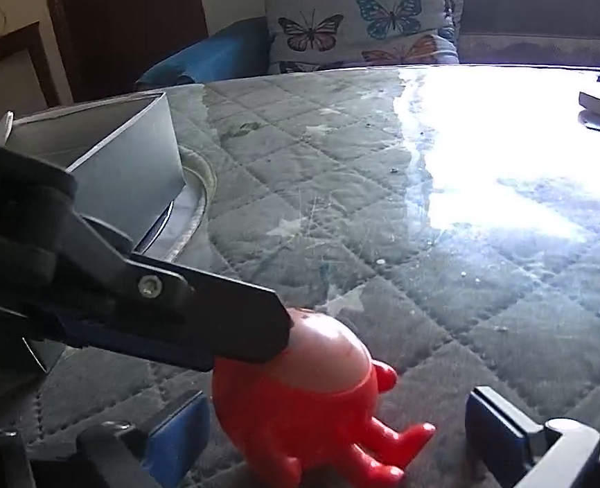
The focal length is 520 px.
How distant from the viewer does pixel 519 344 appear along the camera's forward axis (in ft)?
0.592

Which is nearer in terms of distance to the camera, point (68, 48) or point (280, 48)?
point (280, 48)

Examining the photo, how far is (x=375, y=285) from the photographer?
226mm

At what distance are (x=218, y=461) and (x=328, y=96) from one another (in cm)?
37.4

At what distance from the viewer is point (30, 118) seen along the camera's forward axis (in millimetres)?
356

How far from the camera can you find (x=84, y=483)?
0.079m

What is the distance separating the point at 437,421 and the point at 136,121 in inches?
8.85

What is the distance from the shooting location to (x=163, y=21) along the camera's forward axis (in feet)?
7.327

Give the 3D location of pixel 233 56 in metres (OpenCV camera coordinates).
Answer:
(-0.205, -0.563, 1.468)

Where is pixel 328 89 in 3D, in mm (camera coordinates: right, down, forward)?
(27, -151, 488)

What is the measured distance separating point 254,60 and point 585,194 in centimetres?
146.8

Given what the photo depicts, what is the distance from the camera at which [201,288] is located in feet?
0.378

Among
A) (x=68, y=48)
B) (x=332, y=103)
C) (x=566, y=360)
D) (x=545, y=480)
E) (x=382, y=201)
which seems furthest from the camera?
(x=68, y=48)

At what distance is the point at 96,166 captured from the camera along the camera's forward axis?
24.4cm

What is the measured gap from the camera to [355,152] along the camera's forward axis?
1.140 ft

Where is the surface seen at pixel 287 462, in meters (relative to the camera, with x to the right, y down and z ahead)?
(-0.004, 0.051, 0.113)

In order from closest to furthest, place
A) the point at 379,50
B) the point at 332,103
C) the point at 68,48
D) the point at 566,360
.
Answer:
1. the point at 566,360
2. the point at 332,103
3. the point at 379,50
4. the point at 68,48

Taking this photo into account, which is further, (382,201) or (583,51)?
(583,51)

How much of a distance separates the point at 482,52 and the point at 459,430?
1675 mm

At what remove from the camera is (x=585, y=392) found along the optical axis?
15.5cm

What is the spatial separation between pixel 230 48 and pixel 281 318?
1.499m

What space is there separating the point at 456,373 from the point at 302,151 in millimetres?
227

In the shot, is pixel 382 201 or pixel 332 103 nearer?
pixel 382 201
